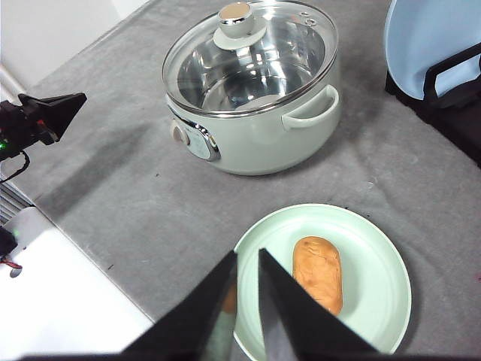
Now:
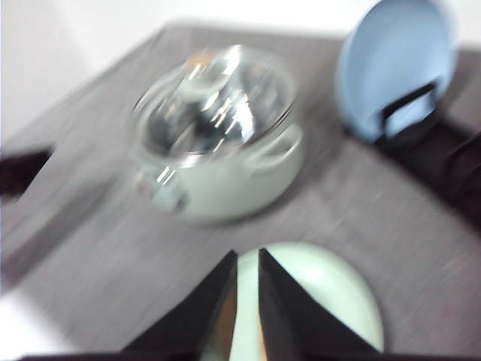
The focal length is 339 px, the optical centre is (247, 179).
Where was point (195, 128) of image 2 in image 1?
[229, 79]
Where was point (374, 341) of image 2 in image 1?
[400, 300]
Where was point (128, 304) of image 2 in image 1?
[163, 247]
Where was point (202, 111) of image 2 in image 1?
[238, 61]
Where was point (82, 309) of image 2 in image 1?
[119, 248]
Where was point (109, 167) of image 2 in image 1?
[142, 114]
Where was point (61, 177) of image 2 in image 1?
[96, 121]
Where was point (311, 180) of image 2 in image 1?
[347, 138]
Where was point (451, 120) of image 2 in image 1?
out of view
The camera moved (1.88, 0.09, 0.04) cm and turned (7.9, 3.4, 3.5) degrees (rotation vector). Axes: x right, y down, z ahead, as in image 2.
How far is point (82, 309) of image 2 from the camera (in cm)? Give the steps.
In image 1: (119, 248)
Lens distortion: small
With the camera's turn undone = (119, 248) rotated by (-7.9, -3.4, -3.5) degrees = (96, 310)
Parallax in x = 96 - 82 = 14 px
Pixels from centre = 96 - 247 = -151 px
Depth = (focal length · move right - pixels from centre · move ahead) / parallax = (339 · 1.88 - (-151) · 0.04) / 14 = (637.32 - (-6.04)) / 14 = 643.36 / 14 = 46.0 cm
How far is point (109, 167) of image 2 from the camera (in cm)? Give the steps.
In image 1: (142, 114)
Lens distortion: small
With the camera's turn undone = (142, 114) rotated by (-7.9, -3.4, -3.5) degrees = (119, 168)
Parallax in x = 119 - 109 = 10 px
Pixels from centre = 119 - 247 = -128 px
Depth = (focal length · move right - pixels from centre · move ahead) / parallax = (339 · 1.88 - (-128) · 0.04) / 10 = (637.32 - (-5.12)) / 10 = 642.44 / 10 = 64.2 cm
